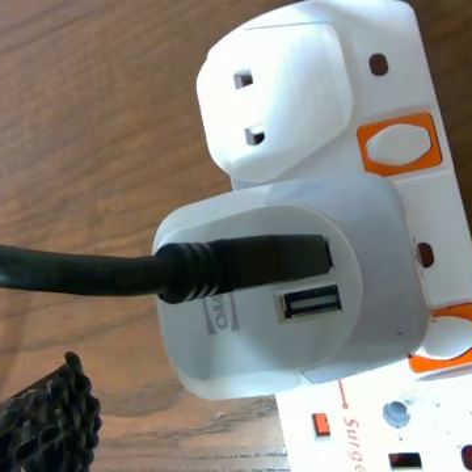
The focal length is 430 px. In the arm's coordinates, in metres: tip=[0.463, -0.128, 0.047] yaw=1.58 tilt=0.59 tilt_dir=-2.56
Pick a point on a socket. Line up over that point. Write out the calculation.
Socket: at (438, 420)
Spot straight below the gripper: (288, 390)
Gap right in the picture ~ 0.031 m
Gap up in the picture ~ -0.013 m
Picture right, in the arm's axes = (cos(yaw), sin(yaw)) = (cos(1.58), sin(1.58)) = (-0.009, 1.000)
Picture up, in the arm's axes = (-sin(yaw), cos(yaw)) = (-1.000, -0.009)
Move = gap right * picture right + gap up * picture up = 0.031 * (-0.009, 1.000) + (-0.013) * (-1.000, -0.009) = (0.013, 0.031) m
New position = tip + move = (0.463, -0.128) + (0.013, 0.031) = (0.476, -0.097) m
Length of the move = sqrt(0.013**2 + 0.031**2) = 0.034 m
Lined up already (within 0.02 m)? 0.034 >= 0.02, so no
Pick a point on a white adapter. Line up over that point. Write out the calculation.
White adapter: at (294, 295)
Spot straight below the gripper: (288, 390)
Gap right in the picture ~ 0.002 m
Gap up in the picture ~ 0.022 m
Picture right, in the arm's axes = (cos(yaw), sin(yaw)) = (cos(1.58), sin(1.58)) = (-0.009, 1.000)
Picture up, in the arm's axes = (-sin(yaw), cos(yaw)) = (-1.000, -0.009)
Move = gap right * picture right + gap up * picture up = 0.002 * (-0.009, 1.000) + 0.022 * (-1.000, -0.009) = (-0.022, 0.002) m
New position = tip + move = (0.463, -0.128) + (-0.022, 0.002) = (0.441, -0.126) m
Length of the move = sqrt((-0.022)**2 + 0.002**2) = 0.022 m
Lined up already (within 0.02 m)? 0.022 >= 0.02, so no
